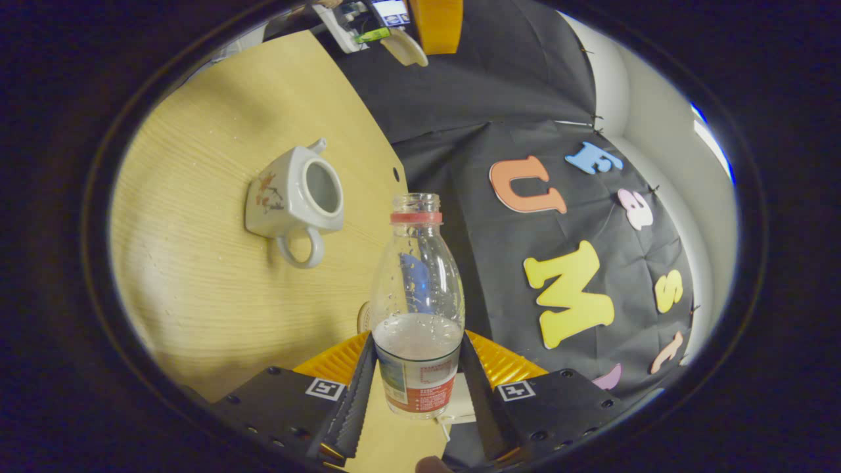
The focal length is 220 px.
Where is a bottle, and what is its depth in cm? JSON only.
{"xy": [416, 326], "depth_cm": 10.6}
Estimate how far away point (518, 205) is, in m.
0.70
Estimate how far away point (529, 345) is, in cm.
57.8
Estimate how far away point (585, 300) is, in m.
0.56
